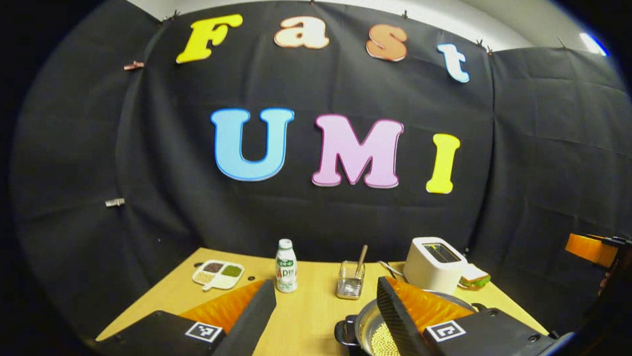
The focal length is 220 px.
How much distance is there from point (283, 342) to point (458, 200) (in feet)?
3.252

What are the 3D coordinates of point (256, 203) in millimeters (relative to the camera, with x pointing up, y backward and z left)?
(-111, -803, 232)

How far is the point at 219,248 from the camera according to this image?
789mm

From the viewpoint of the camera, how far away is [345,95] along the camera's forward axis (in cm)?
80.3

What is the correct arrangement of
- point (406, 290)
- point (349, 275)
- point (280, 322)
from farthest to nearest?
point (349, 275) → point (280, 322) → point (406, 290)

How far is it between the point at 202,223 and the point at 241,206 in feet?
0.629

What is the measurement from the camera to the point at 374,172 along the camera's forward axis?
84.0 cm

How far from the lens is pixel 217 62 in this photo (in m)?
0.710

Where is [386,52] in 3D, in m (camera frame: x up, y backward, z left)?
(0.676, -0.804, -0.325)

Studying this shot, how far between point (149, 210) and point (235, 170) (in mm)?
462

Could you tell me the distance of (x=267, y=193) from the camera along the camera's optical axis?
805mm

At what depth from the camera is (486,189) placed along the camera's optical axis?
90.8 cm

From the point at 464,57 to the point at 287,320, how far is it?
1.645m

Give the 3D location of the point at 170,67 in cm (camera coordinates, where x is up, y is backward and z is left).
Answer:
(58.2, -68.0, 67.3)

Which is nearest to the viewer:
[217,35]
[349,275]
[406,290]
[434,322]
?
[434,322]

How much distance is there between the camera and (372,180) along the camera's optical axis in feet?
2.757

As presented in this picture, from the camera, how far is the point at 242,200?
2.613ft

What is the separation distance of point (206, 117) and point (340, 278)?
805 millimetres

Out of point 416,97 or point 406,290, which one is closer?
point 406,290

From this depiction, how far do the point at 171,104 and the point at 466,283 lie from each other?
1348 mm

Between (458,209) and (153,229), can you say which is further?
(458,209)

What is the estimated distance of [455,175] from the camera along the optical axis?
0.874 metres

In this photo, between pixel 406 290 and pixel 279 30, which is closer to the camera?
pixel 406 290
